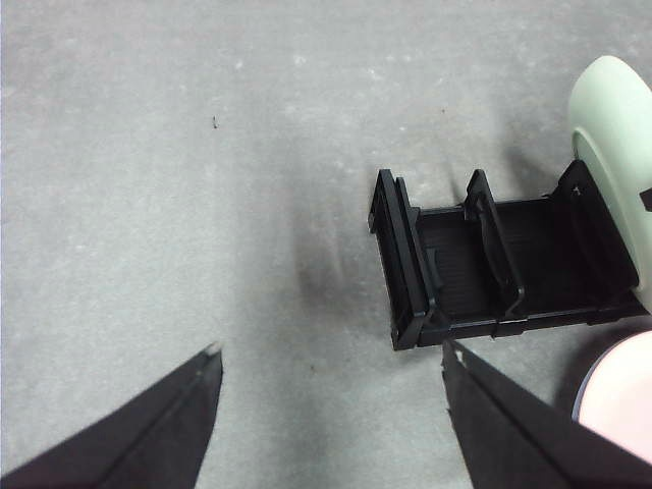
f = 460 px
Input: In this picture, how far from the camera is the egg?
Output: Egg not visible
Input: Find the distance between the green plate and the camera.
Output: Approx. 27 cm
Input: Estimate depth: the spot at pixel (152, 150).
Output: Approx. 45 cm
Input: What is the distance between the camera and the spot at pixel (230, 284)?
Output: Approx. 39 cm
